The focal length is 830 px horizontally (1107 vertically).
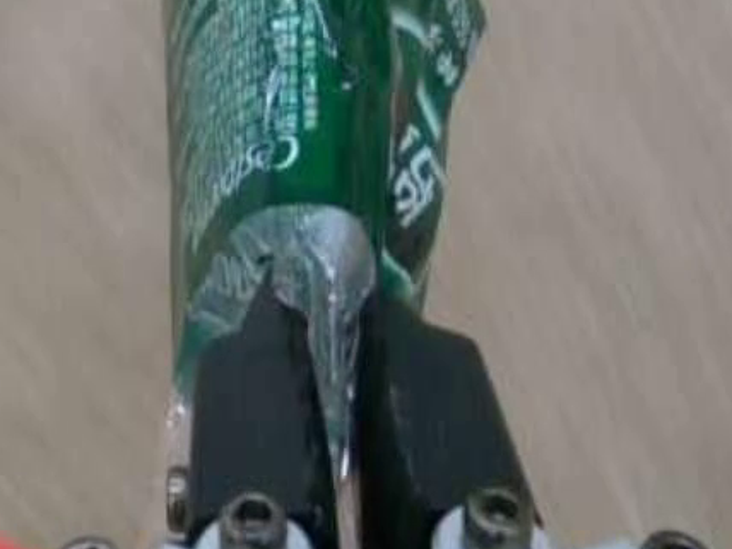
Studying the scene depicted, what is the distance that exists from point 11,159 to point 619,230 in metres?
0.30

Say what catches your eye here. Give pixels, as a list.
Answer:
- clear bottle (315, 70)

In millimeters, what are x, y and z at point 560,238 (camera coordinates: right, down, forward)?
(82, -11, 377)

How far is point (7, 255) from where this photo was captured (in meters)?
0.39

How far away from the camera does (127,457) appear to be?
0.33 meters

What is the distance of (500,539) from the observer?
94 mm

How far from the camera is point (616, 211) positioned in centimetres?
38.2

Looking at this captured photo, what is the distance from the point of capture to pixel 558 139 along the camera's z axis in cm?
40.7

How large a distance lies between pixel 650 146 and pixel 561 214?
0.05m

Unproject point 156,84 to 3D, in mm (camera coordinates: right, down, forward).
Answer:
(-113, -77, 440)

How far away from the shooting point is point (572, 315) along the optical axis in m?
0.35

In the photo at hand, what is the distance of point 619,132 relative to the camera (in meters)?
0.41

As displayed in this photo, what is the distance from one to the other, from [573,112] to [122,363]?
9.08 inches

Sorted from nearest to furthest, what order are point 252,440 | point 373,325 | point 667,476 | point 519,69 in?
1. point 252,440
2. point 373,325
3. point 667,476
4. point 519,69

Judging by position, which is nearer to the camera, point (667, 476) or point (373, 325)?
point (373, 325)

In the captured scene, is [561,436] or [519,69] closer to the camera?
[561,436]

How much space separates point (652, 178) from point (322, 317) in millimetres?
291

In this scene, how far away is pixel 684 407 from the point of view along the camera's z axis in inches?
13.05
